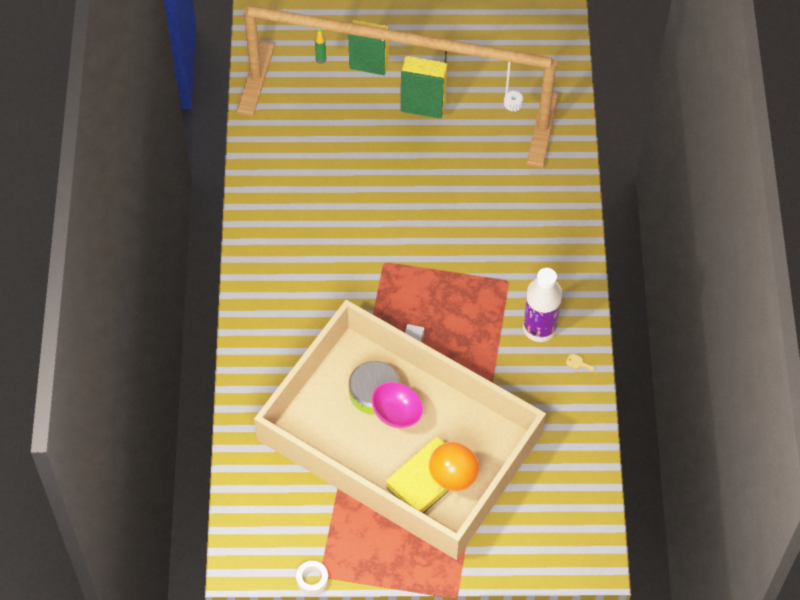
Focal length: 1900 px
Distance between the can seen at (x=368, y=383) and the sponge seen at (x=368, y=52) please
A rough figure will do.
Answer:
60 centimeters
Depth reading at the key seen at (x=577, y=362)? A rough figure will do.
Answer:
313 centimeters
How far apart, point to point, are pixel (x=430, y=407) and the marker seen at (x=320, y=48)? A rough figure will do.
Answer:
67 centimeters
I'd like the distance from the camera to the sponge seen at (x=368, y=52). A rough figure will do.
Answer:
328 centimeters
How far does the camera sit from the can seen at (x=368, y=383)? A rough figure will do.
Answer:
307 centimeters
